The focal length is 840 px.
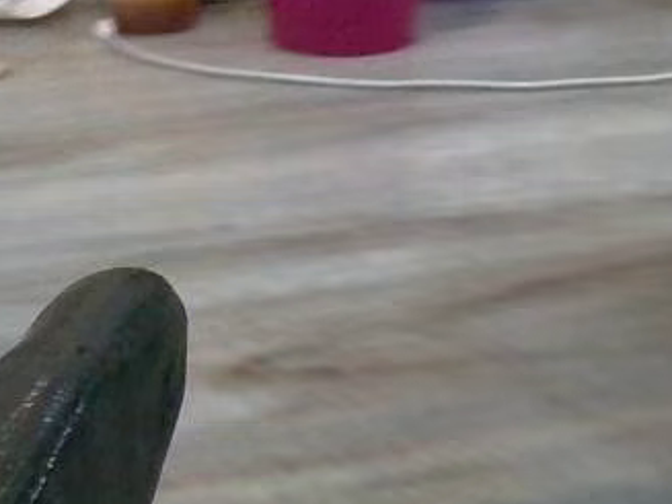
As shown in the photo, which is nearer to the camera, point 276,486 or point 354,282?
point 276,486

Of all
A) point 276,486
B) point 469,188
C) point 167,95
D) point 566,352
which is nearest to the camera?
point 276,486

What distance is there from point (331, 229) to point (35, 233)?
0.093 metres

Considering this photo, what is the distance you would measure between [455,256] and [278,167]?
0.090 meters

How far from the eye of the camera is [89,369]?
75 millimetres

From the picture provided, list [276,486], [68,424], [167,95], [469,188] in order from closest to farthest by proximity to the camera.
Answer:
[68,424]
[276,486]
[469,188]
[167,95]

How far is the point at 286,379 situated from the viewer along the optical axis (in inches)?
7.82

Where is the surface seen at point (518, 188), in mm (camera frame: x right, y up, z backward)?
(63, 22, -283)

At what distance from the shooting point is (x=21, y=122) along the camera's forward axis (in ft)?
1.174

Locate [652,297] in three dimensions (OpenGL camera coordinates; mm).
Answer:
(85, -12, -220)

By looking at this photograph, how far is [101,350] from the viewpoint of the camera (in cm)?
7.8

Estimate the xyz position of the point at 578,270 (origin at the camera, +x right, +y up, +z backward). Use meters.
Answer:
(0.069, -0.005, -0.235)

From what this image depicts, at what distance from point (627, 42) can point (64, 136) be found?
279 mm

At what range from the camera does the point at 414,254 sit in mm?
247

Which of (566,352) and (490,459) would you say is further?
(566,352)

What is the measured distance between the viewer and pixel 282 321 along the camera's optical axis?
0.720 ft

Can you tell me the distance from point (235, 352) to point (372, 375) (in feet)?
0.116

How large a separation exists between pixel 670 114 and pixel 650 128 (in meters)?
0.020

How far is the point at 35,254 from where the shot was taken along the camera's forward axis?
258mm

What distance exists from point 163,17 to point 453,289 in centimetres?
30.0

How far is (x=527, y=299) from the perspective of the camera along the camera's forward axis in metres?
0.224

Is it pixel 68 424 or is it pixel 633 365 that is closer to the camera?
pixel 68 424

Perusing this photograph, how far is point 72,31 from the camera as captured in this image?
1.545ft
